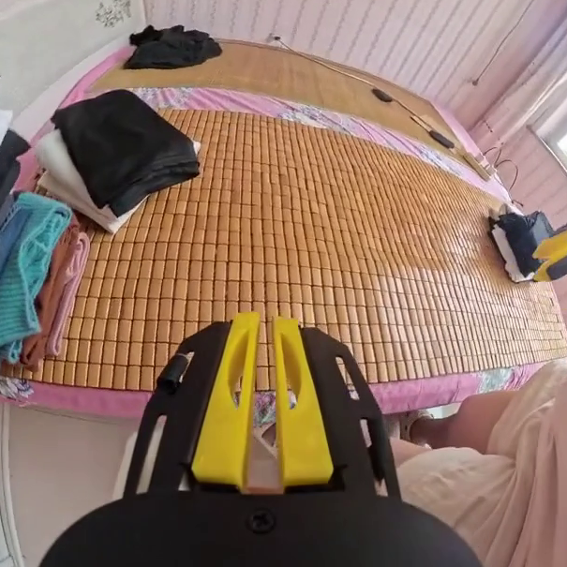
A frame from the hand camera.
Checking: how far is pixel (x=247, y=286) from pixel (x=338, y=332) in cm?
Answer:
19.6
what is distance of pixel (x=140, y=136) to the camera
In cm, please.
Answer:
44.7
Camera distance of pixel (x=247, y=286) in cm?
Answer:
49.7
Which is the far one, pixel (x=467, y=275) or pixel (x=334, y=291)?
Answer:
pixel (x=467, y=275)
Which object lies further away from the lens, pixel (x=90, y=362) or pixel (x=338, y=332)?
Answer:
pixel (x=338, y=332)
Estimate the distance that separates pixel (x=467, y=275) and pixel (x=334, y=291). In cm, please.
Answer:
49.7
